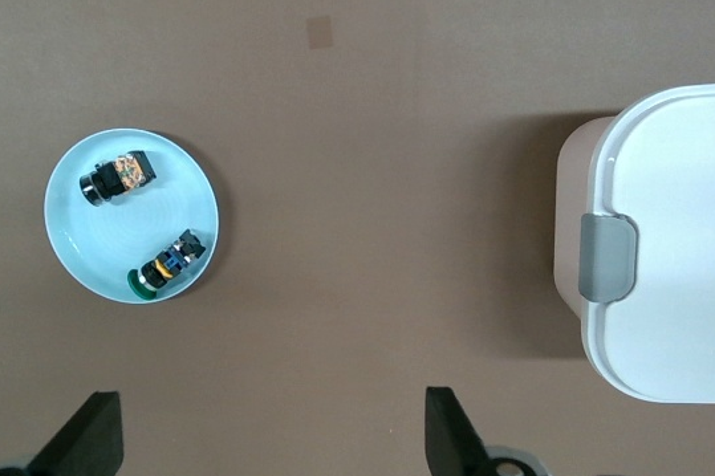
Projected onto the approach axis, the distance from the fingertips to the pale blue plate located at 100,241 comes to 0.390 m.
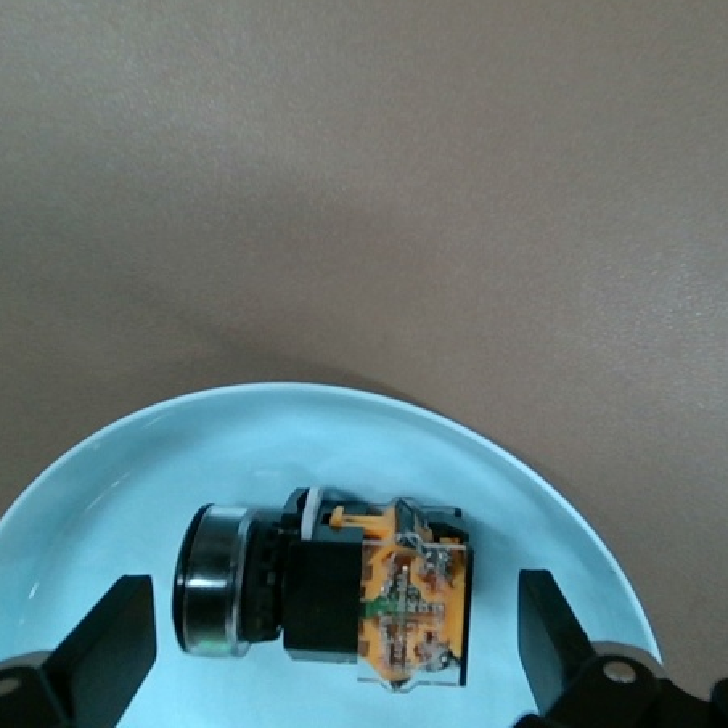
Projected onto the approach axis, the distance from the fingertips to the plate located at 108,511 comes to 0.007 m.
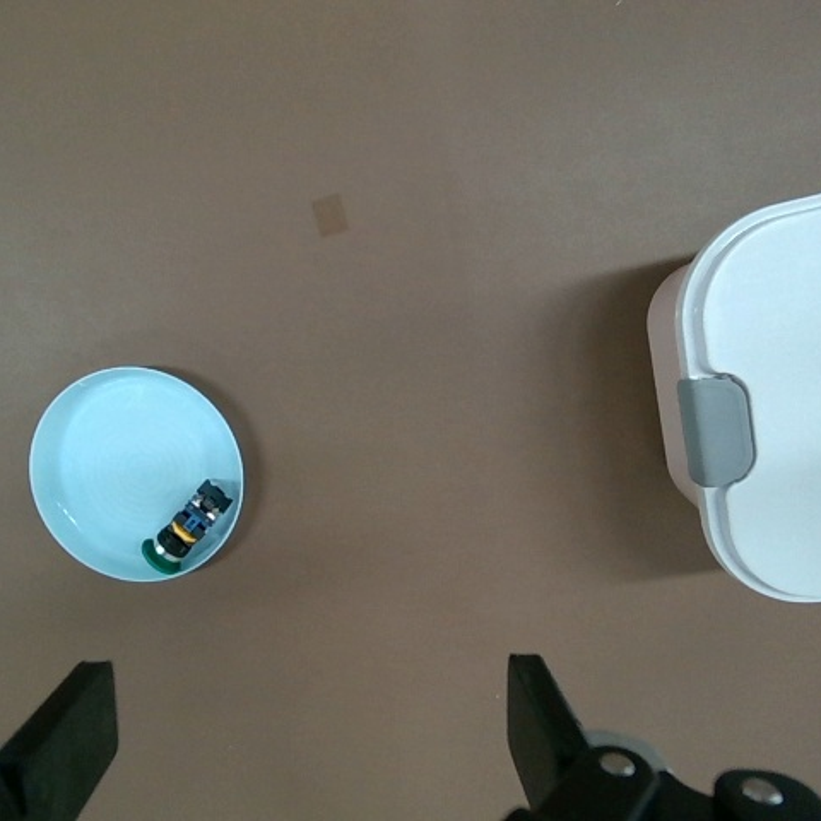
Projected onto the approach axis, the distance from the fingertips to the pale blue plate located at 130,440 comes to 0.405 m.
